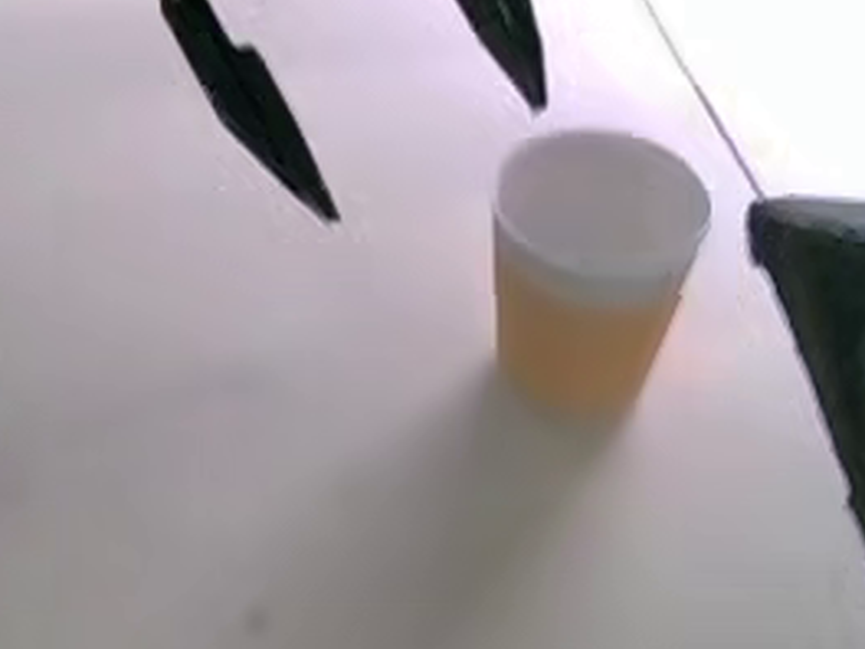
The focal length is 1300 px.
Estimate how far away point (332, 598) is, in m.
0.398
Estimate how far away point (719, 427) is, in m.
0.460
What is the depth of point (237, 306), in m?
0.494
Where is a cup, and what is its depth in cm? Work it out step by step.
Position in the image: (597, 211)
Edge pixels: (528, 393), (629, 136)
Size in pixels = √((629 − 528)² + (393 − 136)²) = 276 px
Physical size ≈ 9.8 cm
Distance = focal length × physical size / size in pixels = 1300 × 9.8 / 276 = 46.2 cm
